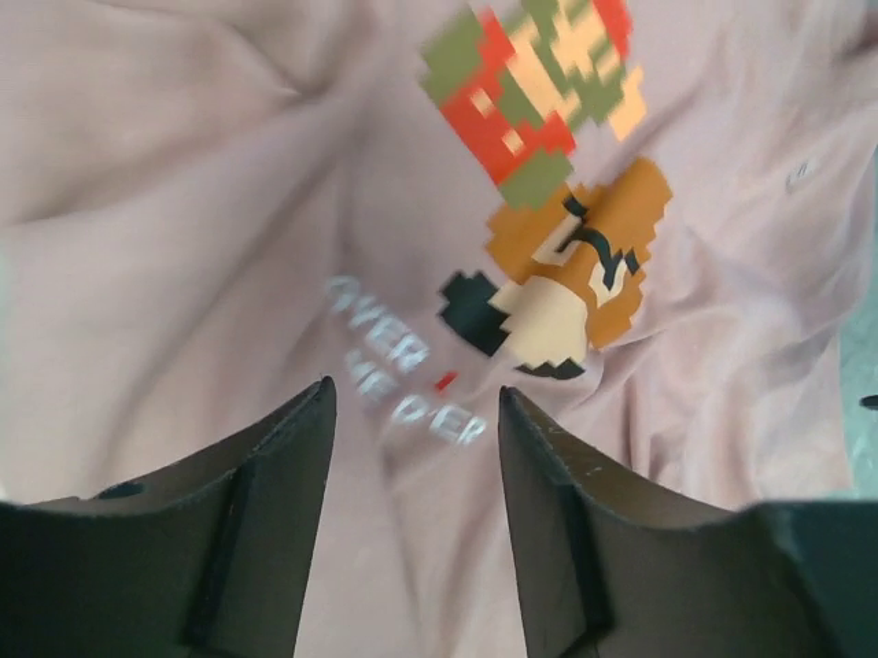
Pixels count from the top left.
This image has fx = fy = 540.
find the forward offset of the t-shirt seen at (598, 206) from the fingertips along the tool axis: 11.2 cm.
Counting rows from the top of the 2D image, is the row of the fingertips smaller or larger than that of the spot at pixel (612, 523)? Smaller.
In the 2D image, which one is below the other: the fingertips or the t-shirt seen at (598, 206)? The fingertips.
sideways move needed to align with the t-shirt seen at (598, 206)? Right 7.5 cm.
